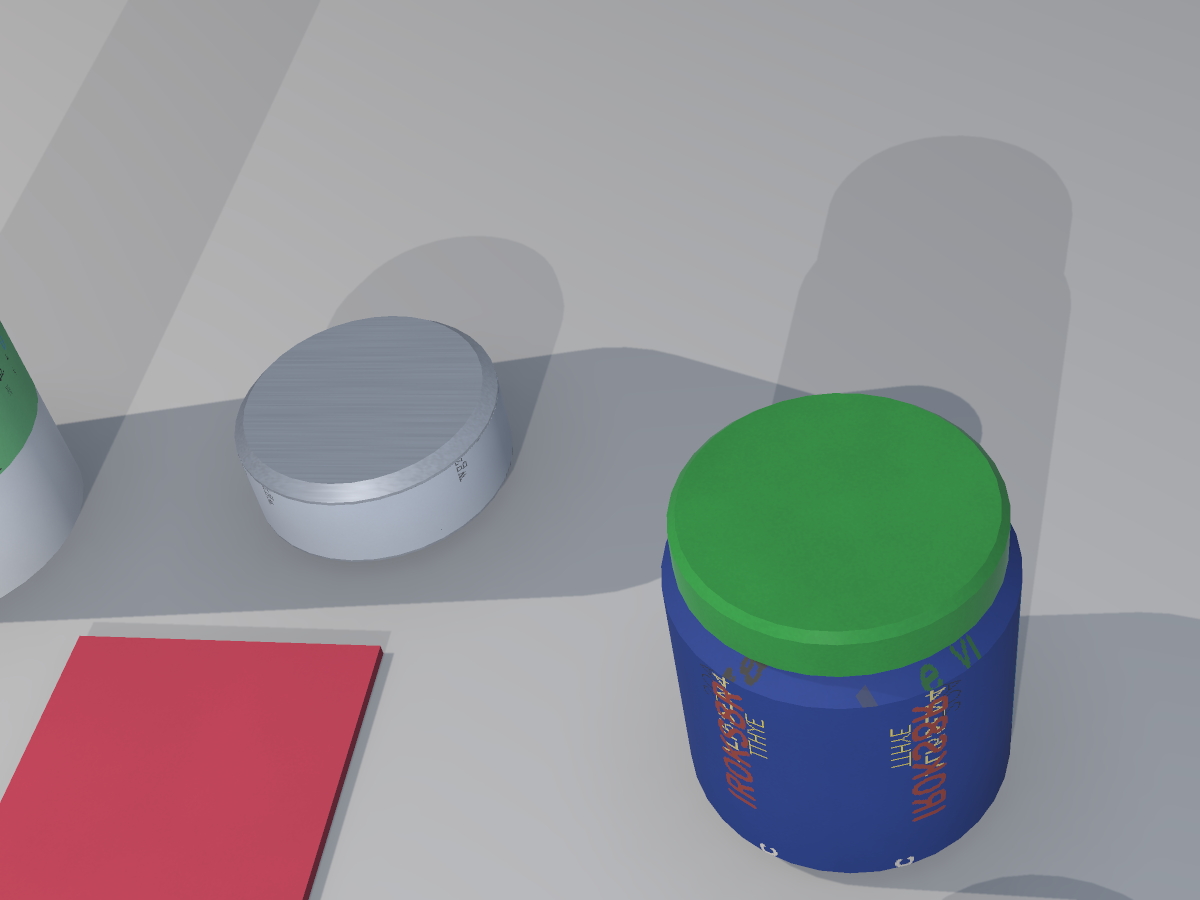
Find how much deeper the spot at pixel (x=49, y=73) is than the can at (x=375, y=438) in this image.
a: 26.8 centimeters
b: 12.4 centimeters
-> a
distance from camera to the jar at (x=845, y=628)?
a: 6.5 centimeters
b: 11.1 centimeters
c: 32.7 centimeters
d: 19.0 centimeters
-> c
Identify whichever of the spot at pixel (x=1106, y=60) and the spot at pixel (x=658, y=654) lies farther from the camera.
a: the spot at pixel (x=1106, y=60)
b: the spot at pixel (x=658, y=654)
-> a
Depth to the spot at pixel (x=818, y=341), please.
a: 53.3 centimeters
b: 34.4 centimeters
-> a
